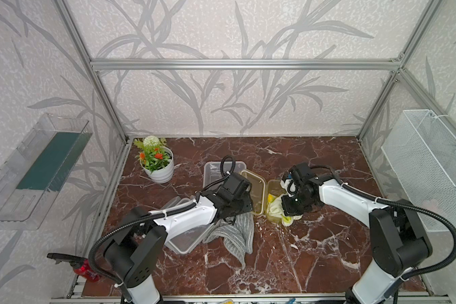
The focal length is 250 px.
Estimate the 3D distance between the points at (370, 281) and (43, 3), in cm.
118.4
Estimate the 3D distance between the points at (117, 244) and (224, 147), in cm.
77.3
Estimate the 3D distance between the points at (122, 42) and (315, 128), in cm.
93.0
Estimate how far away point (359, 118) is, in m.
1.191
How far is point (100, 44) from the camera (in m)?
0.913
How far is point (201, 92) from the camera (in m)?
1.082
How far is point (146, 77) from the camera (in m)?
1.023
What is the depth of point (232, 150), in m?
1.176
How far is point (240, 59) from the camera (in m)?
0.970
